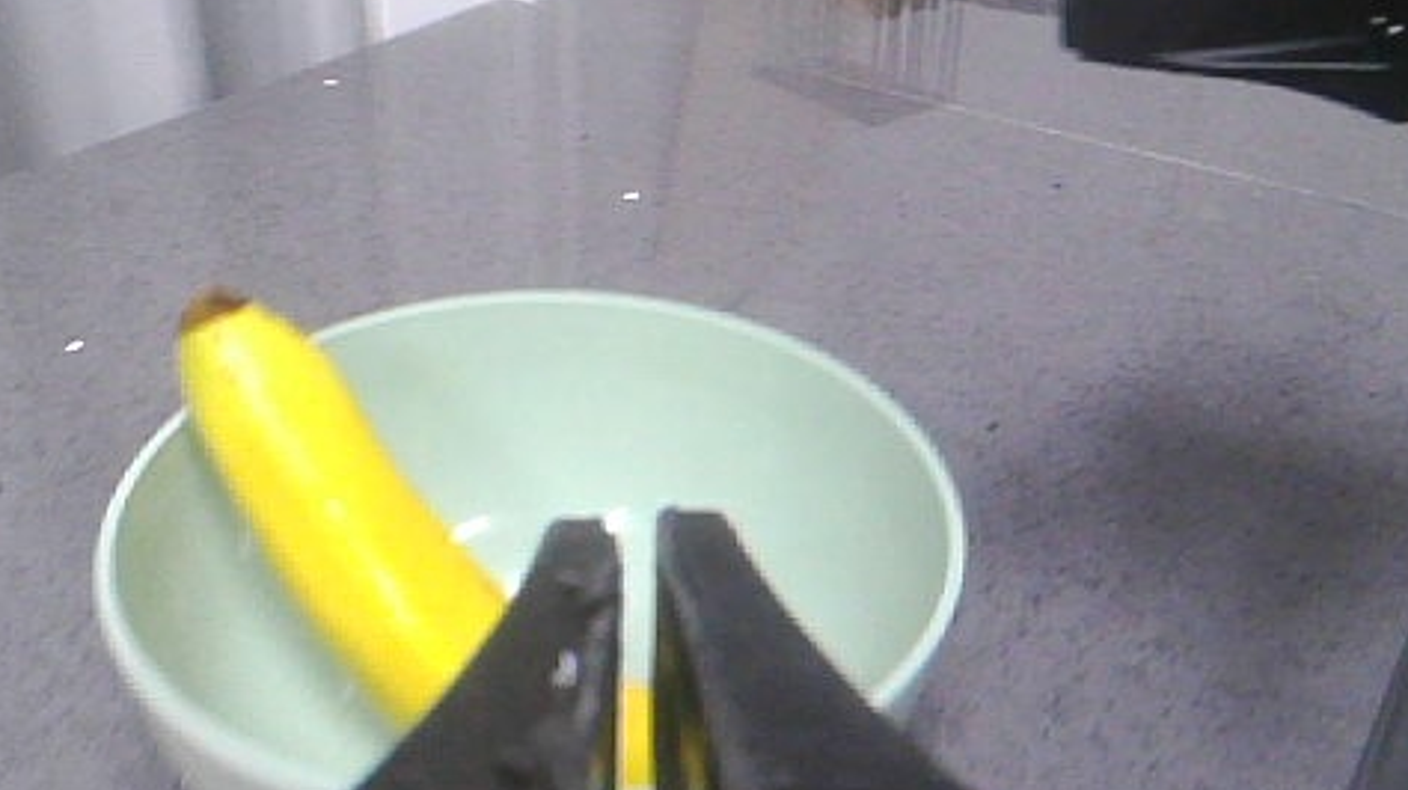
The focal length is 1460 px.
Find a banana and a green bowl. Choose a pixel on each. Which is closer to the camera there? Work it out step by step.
Banana: pixel (378, 571), depth ≈ 34.3 cm
Green bowl: pixel (530, 408), depth ≈ 43.2 cm
Depths: 34.3 < 43.2
Closer: banana
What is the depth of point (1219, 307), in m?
0.65
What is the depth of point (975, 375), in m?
0.59
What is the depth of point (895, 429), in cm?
36.8
